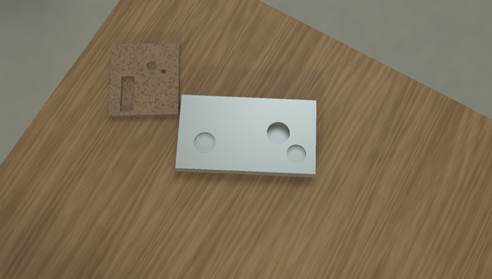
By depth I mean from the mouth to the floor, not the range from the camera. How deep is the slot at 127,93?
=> 0.7 centimeters
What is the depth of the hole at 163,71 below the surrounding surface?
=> 0.4 centimeters
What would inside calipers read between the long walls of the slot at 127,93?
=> 2.1 centimeters
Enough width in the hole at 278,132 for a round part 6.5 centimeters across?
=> nope
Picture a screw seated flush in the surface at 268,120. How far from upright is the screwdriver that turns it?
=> 0 deg
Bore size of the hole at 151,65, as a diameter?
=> 1.6 centimeters
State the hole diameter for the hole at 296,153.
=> 2.9 centimeters
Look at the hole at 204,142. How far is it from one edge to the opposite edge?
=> 3.3 centimeters
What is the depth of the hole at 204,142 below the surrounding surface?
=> 0.6 centimeters
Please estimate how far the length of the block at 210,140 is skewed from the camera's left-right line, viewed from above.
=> 3 deg
